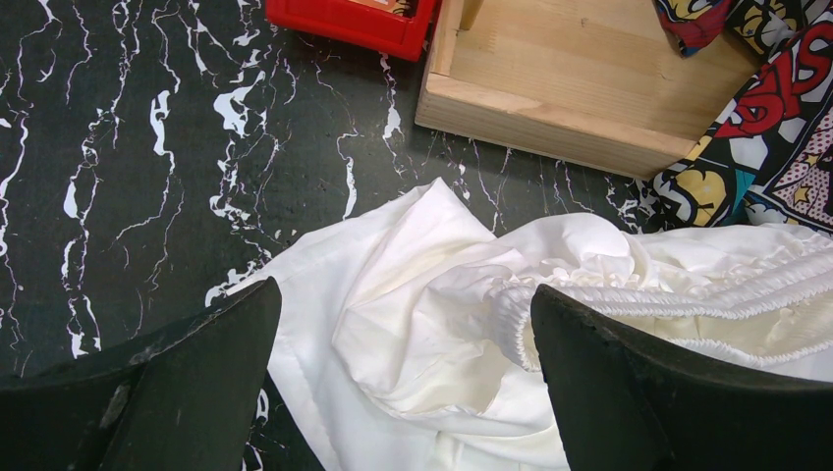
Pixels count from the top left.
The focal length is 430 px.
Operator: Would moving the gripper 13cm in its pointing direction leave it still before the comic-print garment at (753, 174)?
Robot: Yes.
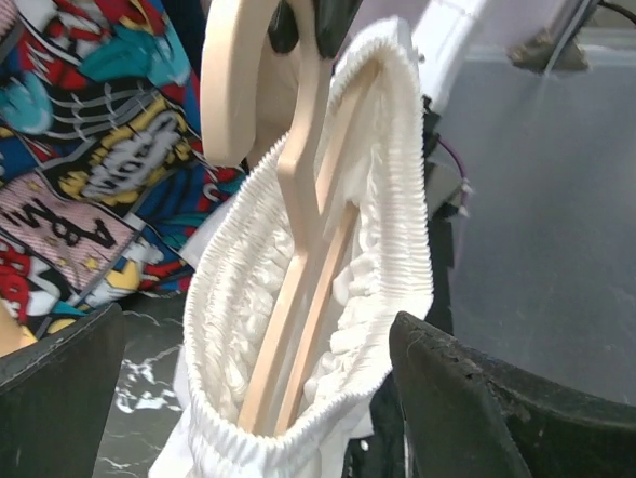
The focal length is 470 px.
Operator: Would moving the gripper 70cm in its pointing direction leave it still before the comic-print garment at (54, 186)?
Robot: No.
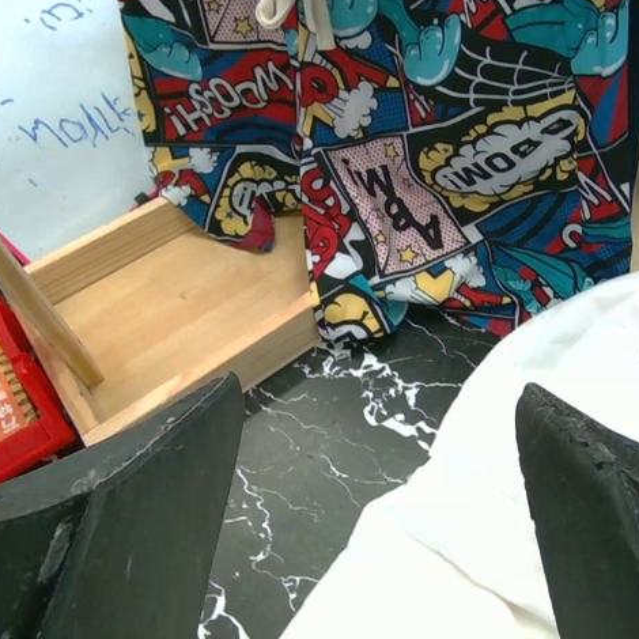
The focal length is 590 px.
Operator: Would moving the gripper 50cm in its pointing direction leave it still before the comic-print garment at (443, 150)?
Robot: No.
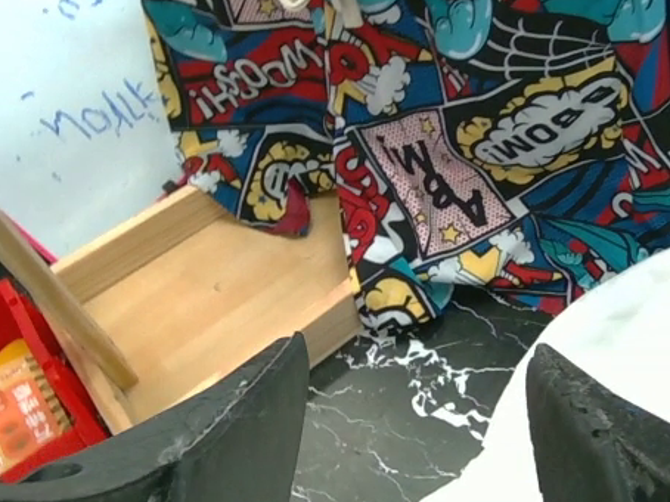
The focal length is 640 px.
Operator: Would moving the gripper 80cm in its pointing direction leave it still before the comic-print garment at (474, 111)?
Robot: No.
